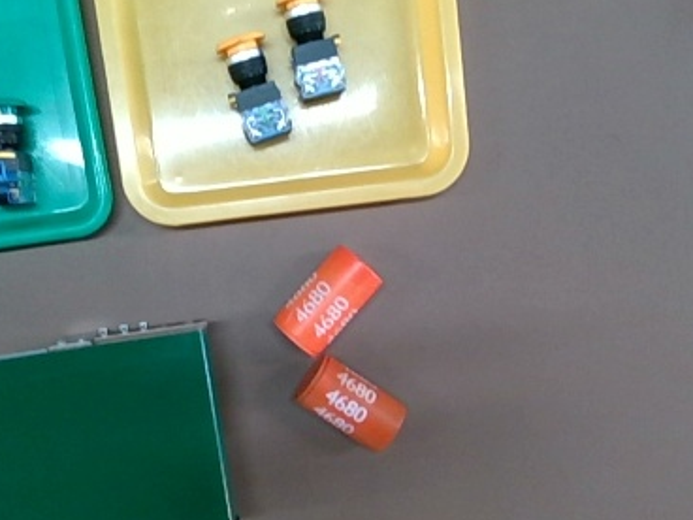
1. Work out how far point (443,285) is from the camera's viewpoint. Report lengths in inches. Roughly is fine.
Depth: 24 inches.
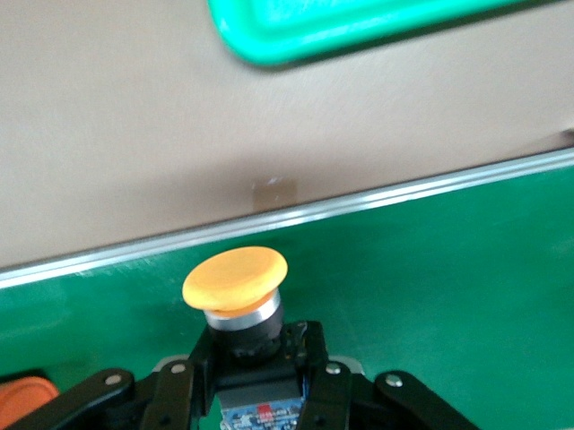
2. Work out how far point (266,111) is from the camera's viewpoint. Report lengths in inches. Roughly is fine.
Depth: 9 inches.
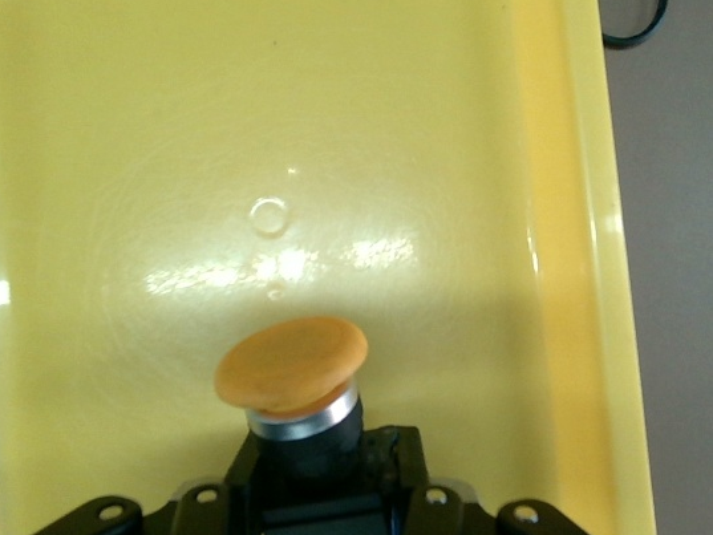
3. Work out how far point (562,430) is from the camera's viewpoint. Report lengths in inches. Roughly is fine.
Depth: 8 inches.
